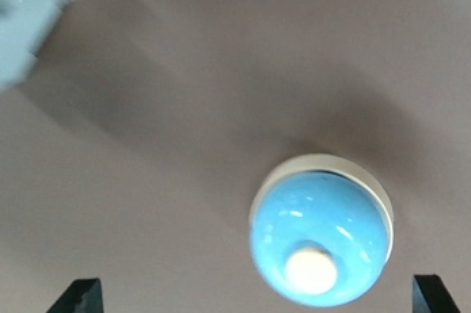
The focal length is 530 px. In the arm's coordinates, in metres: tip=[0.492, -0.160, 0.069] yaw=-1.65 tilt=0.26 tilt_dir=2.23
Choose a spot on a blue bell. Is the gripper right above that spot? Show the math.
Blue bell: at (319, 236)
Where the gripper would land: (287, 210)
Offset right in the image ≈ 0.014 m
Offset up in the image ≈ -0.008 m
Image right, in the arm's axes = (cos(yaw), sin(yaw)) = (cos(-1.65), sin(-1.65)) = (-0.079, -0.997)
Image up, in the arm's axes = (-sin(yaw), cos(yaw)) = (0.997, -0.079)
Move = offset right * image right + offset up * image up = 0.014 * (-0.079, -0.997) + (-0.008) * (0.997, -0.079) = (-0.009, -0.013) m
Target = tip + move = (0.492, -0.160) + (-0.009, -0.013) = (0.483, -0.173) m
Length of the move = sqrt((-0.009)^2 + (-0.013)^2) = 0.016 m
Lined up (within 0.02 m)? 0.016 < 0.02, so yes
